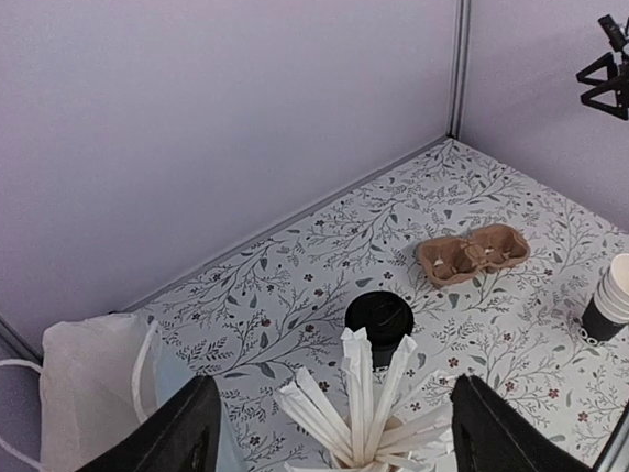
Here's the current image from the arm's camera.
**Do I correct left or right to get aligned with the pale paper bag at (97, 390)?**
left

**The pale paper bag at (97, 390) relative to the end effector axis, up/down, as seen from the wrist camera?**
0.219 m down

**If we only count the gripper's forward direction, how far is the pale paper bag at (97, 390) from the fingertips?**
0.132 m

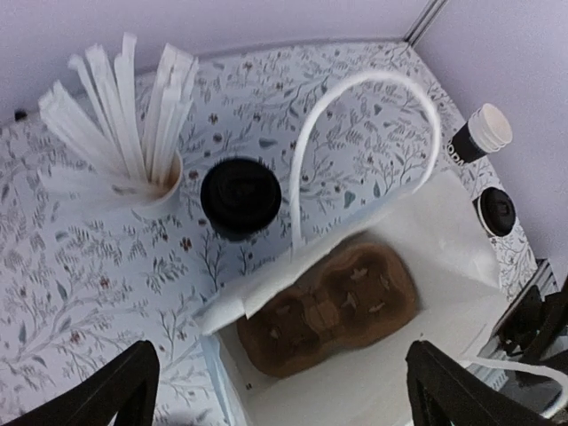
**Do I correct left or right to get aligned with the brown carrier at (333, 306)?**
right

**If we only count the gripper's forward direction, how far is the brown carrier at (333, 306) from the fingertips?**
0.187 m

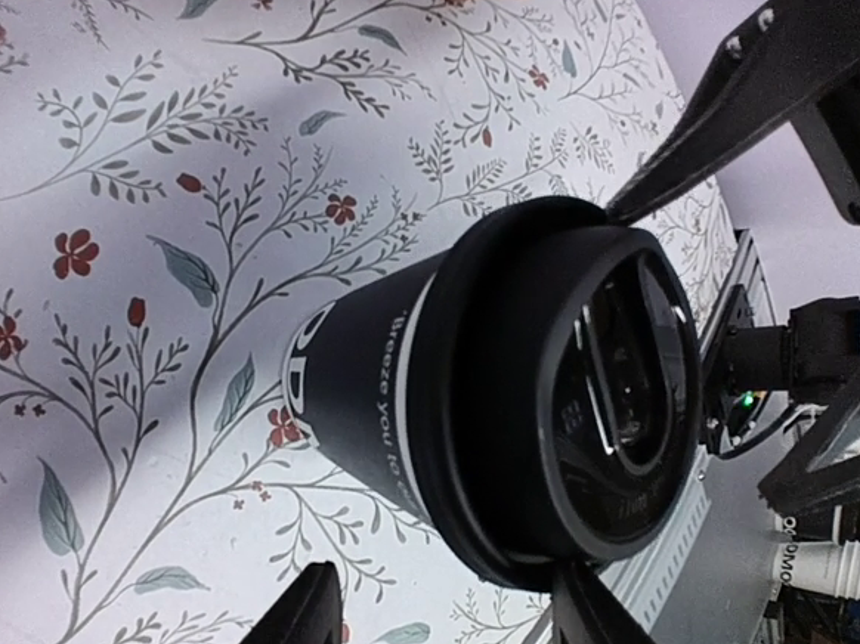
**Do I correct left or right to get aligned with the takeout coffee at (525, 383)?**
right

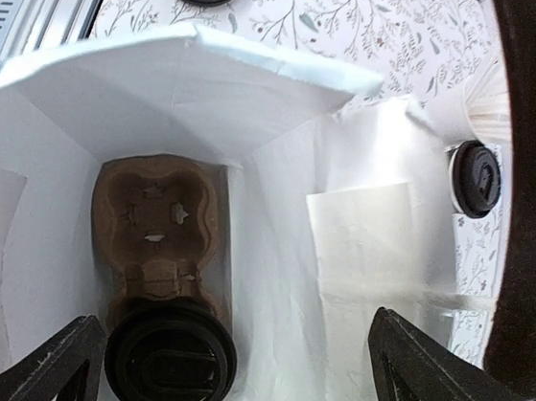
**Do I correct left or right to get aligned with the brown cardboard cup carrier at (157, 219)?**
left

